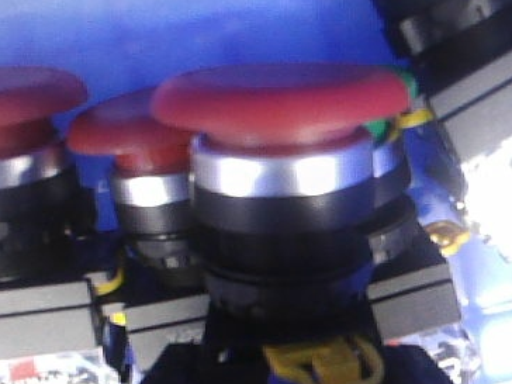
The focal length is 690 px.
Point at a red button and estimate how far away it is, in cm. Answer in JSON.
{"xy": [269, 104], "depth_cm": 9.9}
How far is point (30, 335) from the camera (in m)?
0.137
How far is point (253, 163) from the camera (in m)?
0.101
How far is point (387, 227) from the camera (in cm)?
13.6
